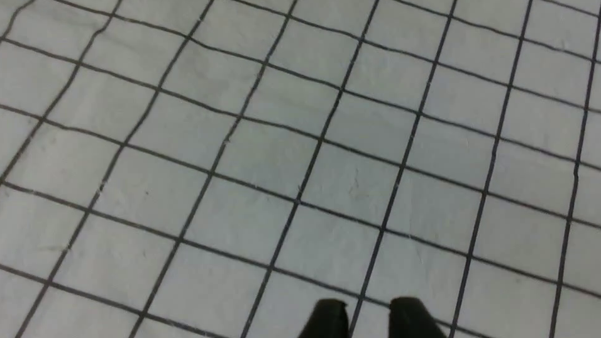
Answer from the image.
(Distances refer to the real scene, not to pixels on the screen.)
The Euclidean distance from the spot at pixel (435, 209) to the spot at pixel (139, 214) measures 154mm.
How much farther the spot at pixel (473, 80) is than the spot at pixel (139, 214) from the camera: 47mm.
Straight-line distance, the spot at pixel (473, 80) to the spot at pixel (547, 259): 117mm.
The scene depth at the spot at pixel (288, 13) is 362mm.
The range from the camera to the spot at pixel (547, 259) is 293mm.
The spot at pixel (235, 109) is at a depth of 328mm.
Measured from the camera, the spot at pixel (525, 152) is 322mm away.
